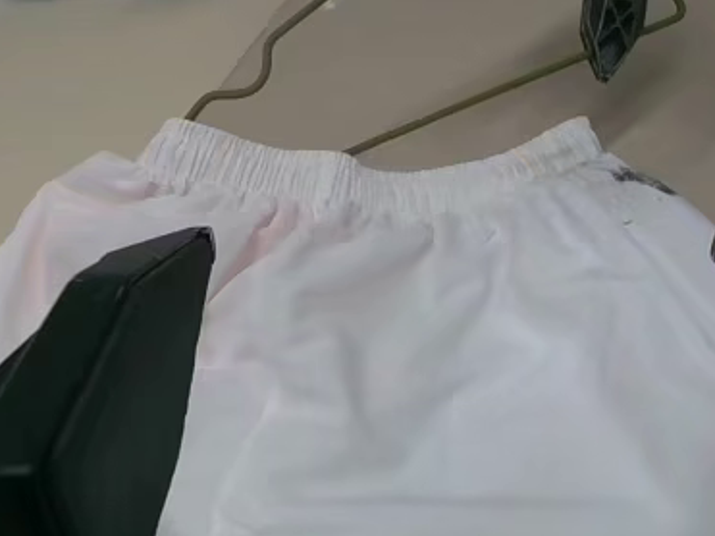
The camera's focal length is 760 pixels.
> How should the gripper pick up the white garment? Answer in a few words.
Gently pinch the elastic waistband
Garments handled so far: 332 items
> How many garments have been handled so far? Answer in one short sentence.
So far, 332 items have been handled.
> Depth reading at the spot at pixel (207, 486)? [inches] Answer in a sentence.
The spot at pixel (207, 486) sits about 10.9 in away.
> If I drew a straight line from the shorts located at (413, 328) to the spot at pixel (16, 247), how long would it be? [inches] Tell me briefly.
9.4 in
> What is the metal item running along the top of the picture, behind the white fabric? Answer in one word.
Hanger
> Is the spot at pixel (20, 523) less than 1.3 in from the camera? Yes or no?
No.
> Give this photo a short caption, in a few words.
White garment with a gathered waistband
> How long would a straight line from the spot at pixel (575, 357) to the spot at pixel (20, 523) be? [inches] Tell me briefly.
9.9 in
